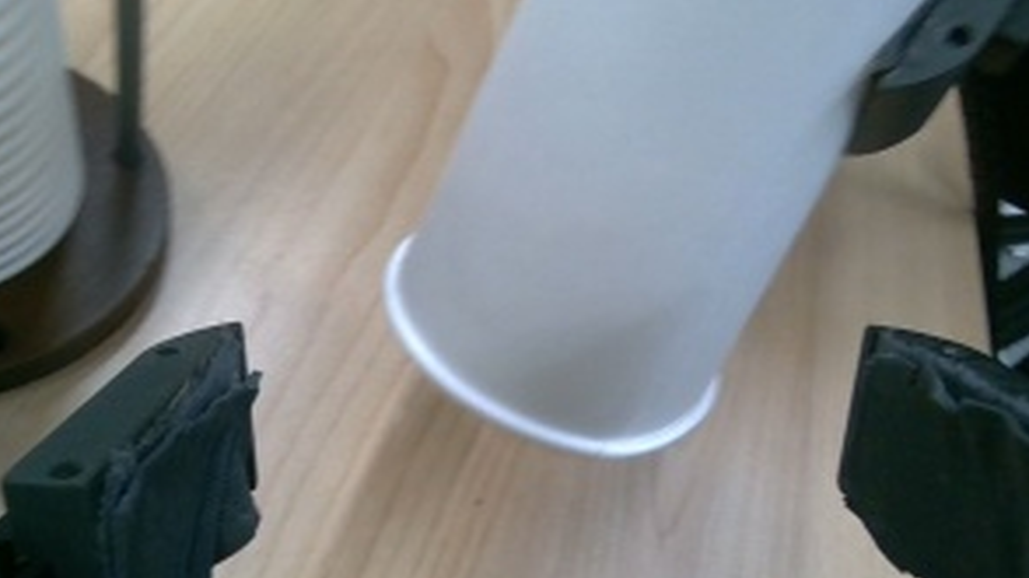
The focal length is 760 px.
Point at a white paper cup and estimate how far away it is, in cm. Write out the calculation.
Location: (649, 145)
Edge pixels: (501, 51), (804, 220)
Apparent size = sqrt((804 - 501)^2 + (220 - 51)^2) = 347 px
Actual size ≈ 5.6 cm
Distance from the camera = focal length * actual size / apparent size = 760 * 5.6 / 347 = 12.3 cm
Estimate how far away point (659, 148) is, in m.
0.112
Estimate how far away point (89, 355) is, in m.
0.187
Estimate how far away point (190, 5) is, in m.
0.260
